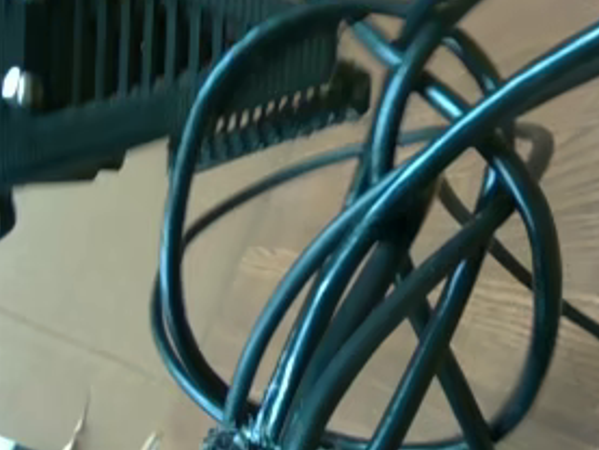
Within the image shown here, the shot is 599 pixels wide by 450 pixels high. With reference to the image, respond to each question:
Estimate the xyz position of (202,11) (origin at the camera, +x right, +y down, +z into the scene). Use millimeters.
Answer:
(-20, -44, 145)

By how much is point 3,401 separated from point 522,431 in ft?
2.410

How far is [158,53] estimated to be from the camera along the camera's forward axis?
0.144m

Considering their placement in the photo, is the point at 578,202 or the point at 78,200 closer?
the point at 578,202

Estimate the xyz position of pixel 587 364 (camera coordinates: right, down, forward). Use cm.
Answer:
(16.4, 7.9, 40.1)

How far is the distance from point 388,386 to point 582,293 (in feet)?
0.613

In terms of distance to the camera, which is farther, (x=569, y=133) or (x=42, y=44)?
(x=569, y=133)

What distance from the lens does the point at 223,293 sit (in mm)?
1022

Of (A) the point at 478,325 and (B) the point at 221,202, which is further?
(B) the point at 221,202

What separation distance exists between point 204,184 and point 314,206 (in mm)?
210

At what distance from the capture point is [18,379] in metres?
0.931

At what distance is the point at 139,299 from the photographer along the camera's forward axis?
98.9 centimetres

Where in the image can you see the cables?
(314, 362)

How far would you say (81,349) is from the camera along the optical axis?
3.145 feet

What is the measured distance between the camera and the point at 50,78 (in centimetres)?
14.1

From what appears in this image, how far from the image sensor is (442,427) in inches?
19.02

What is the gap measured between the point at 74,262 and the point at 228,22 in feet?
2.843

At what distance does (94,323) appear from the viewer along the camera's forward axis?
96.6 cm
